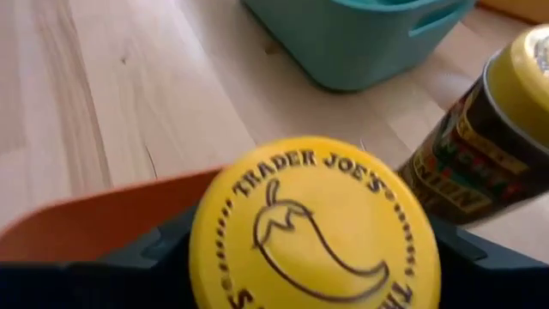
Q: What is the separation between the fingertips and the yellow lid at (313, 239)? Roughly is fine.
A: 0.05 metres
